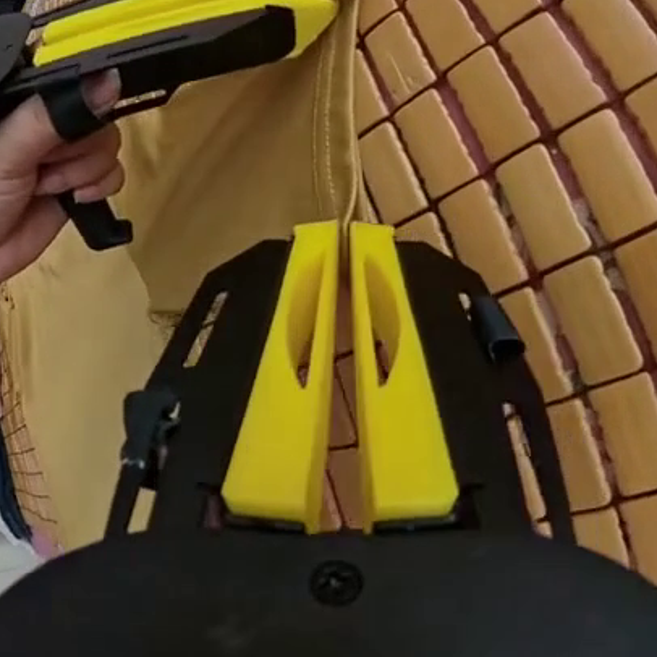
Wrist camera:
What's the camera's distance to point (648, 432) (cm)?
~12.2 centimetres
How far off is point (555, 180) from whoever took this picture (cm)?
~12.9 centimetres
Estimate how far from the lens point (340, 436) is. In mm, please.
~204 millimetres
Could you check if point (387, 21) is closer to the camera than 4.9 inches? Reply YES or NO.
NO
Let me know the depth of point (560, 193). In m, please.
~0.128 metres
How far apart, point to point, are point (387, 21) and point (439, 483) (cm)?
~17.4 centimetres
